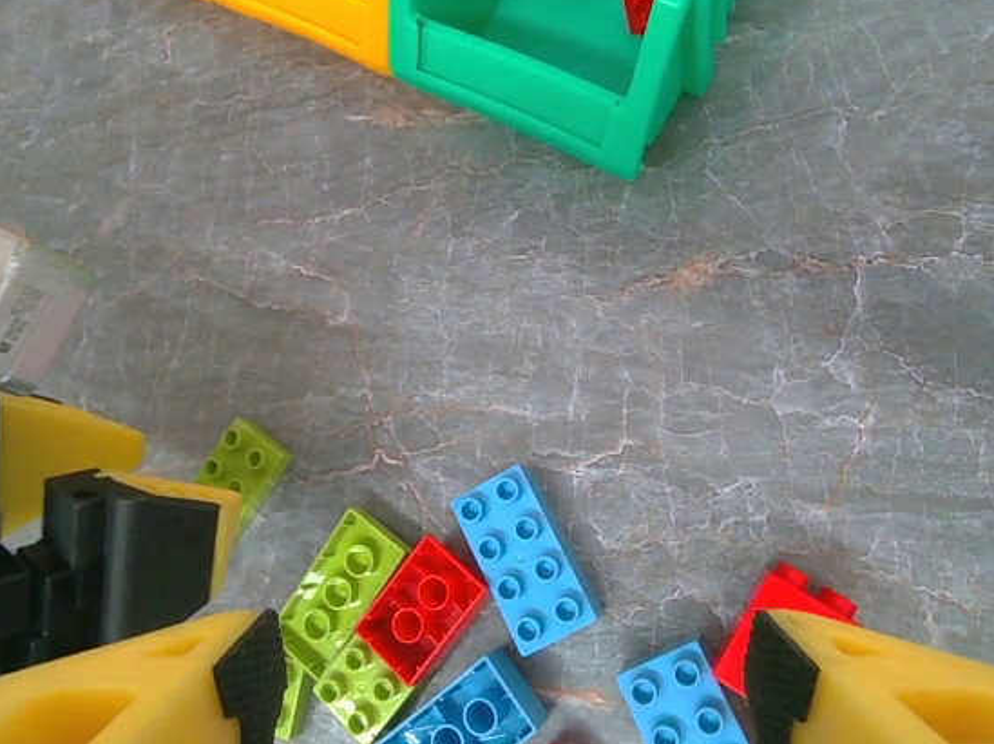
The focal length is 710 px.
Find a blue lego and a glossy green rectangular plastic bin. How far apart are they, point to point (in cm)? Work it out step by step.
Blue lego: pixel (545, 598), depth ≈ 25.8 cm
Glossy green rectangular plastic bin: pixel (589, 100), depth ≈ 26.1 cm
Difference across the image ≈ 18.4 cm
Depth difference = 26.1 - 25.8 = 0.3 cm
Straight-line distance = √(difference across the image² + depth difference²) = √(18.4² + 0.3²) = 18.4 cm
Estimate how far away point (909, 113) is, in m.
0.271
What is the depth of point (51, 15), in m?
0.425
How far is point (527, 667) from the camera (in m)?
0.274
